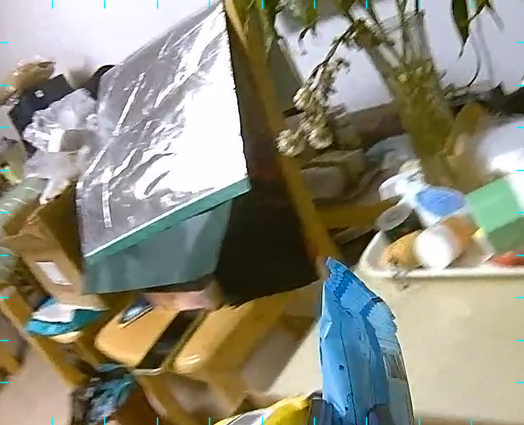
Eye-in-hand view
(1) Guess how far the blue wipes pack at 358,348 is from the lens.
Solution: 128 millimeters
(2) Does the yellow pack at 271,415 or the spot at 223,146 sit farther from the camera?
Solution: The spot at 223,146
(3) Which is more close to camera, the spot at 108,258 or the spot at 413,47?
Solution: The spot at 413,47
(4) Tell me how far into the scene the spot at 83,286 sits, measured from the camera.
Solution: 1140 millimeters
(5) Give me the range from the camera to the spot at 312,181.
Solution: 1221 millimeters
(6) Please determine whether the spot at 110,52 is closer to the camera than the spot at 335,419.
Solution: No
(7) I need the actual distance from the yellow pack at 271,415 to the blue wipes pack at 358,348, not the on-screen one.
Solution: 217 millimeters
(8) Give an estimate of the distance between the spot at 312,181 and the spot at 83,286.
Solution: 565 millimeters
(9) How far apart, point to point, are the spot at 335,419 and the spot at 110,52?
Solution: 1968 millimeters
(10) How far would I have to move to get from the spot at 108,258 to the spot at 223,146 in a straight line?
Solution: 372 millimeters
